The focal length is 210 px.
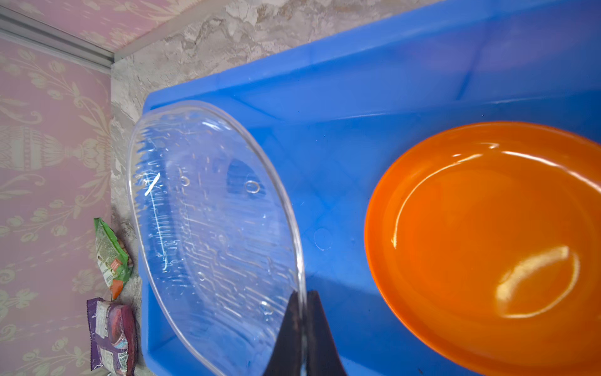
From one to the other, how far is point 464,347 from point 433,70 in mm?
167

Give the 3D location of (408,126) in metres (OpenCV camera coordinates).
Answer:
(0.086, -0.043, 0.172)

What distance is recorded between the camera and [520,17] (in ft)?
0.248

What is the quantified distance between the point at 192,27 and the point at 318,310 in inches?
15.68

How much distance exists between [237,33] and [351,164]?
224 millimetres

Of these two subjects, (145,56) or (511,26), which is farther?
(145,56)

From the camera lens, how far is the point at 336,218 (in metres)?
0.203

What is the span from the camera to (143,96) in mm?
392

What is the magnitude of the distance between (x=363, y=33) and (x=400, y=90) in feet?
0.170

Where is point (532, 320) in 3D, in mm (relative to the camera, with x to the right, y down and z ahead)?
(141, 79, 129)

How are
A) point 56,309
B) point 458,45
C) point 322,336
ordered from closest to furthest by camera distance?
point 322,336, point 458,45, point 56,309

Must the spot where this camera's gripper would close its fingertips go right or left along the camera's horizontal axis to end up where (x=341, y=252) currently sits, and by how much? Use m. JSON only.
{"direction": "right", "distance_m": 0.039}

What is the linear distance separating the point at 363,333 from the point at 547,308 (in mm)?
127

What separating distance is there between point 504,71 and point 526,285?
122 millimetres

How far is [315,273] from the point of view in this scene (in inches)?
8.44

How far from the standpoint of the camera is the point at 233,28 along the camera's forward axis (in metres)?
0.276

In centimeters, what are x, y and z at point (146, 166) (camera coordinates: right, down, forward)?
(-12.0, -1.2, 16.2)

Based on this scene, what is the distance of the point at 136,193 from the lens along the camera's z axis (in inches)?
6.62

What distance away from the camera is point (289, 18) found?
0.234m

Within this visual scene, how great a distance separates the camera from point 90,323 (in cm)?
45.7

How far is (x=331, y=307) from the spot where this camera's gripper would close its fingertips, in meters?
0.133

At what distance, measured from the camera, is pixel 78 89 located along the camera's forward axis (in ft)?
1.541

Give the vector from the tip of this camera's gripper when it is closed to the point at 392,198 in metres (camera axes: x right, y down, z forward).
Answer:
(0.071, -0.040, 0.071)

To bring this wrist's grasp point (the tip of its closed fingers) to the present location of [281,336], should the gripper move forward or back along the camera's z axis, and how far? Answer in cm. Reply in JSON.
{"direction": "back", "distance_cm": 2.6}

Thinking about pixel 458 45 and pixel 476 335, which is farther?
pixel 476 335

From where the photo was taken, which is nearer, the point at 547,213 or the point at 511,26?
the point at 511,26

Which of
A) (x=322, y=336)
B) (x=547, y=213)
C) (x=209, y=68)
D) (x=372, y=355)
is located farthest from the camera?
(x=209, y=68)
